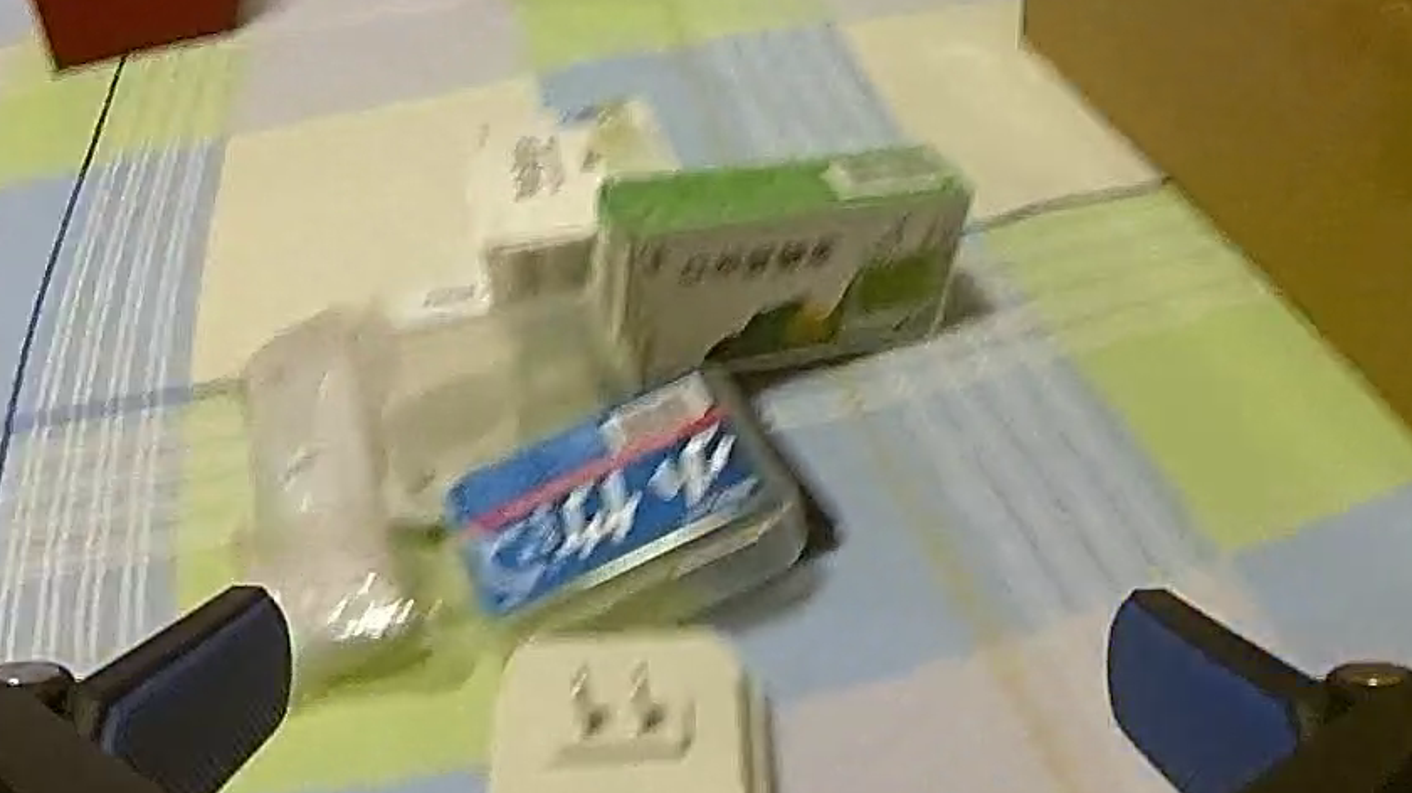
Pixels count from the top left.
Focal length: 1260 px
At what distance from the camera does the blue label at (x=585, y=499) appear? 31.3 cm
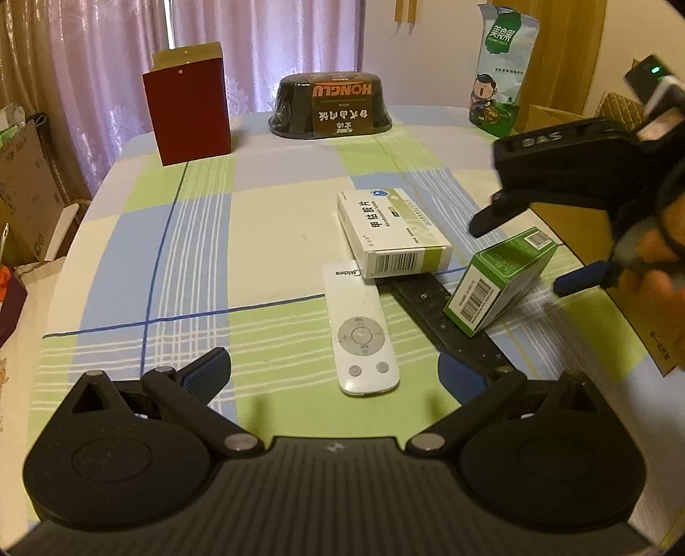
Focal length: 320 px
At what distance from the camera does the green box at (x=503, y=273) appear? 18.3 cm
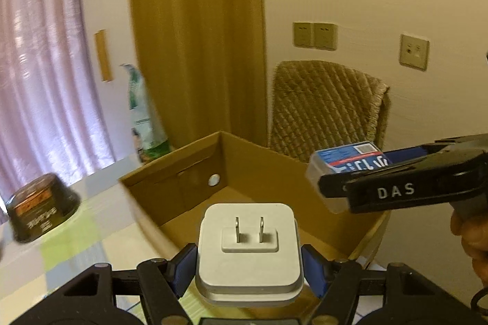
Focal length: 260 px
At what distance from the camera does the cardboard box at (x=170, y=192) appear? 44.4 cm
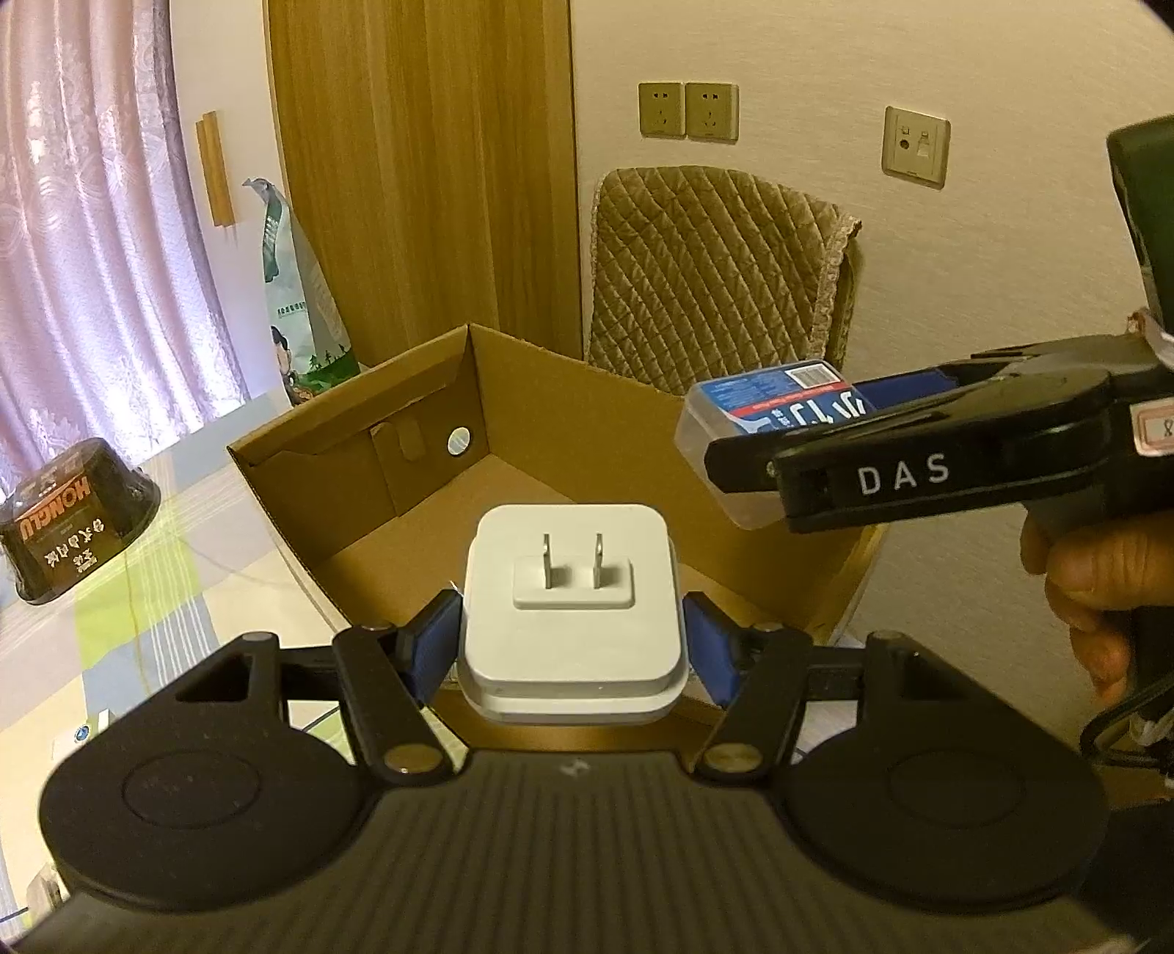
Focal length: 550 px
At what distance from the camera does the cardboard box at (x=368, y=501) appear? 40.4 cm
